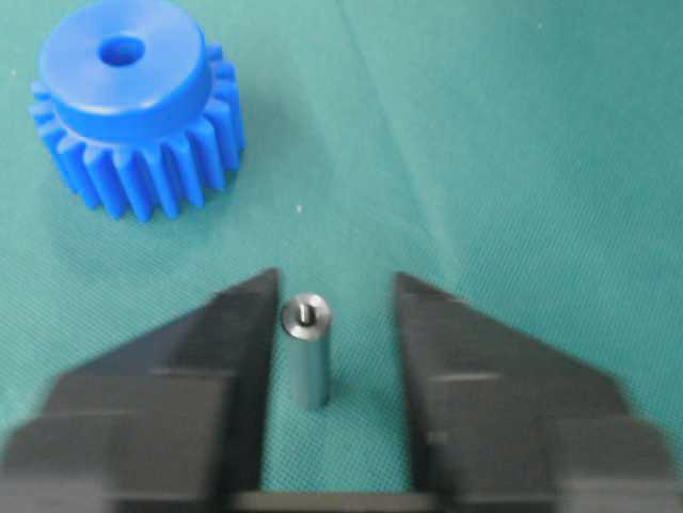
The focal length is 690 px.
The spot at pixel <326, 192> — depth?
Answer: 23.5 cm
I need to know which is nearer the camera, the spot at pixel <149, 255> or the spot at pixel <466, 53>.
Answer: the spot at pixel <149, 255>
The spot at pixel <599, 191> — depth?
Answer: 23.6 cm
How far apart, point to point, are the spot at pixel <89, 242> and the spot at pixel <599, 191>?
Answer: 17.1 cm
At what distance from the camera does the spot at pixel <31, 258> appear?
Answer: 22.1 cm
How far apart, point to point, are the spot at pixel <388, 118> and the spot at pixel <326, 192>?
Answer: 4.1 cm
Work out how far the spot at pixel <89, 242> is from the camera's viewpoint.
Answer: 22.5 cm
